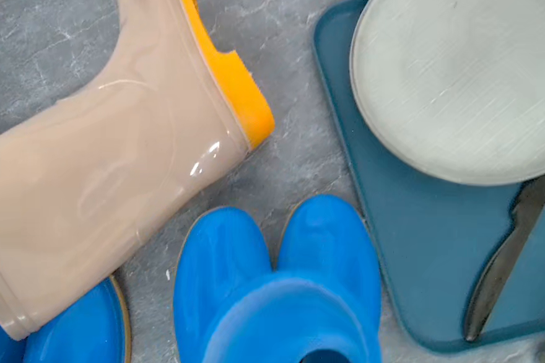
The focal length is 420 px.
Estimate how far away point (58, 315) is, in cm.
33.6
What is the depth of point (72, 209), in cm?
33.6
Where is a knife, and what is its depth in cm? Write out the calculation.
Position in the image: (534, 194)
Edges: (463, 334), (544, 174)
Size in the image = sqrt((544 - 463)^2 + (334 - 174)^2) = 179 px
Physical size: about 14.0 cm
Depth = focal length * physical size / size in the image = 420 * 14.0 / 179 = 32.8 cm
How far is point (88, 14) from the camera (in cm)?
45.7
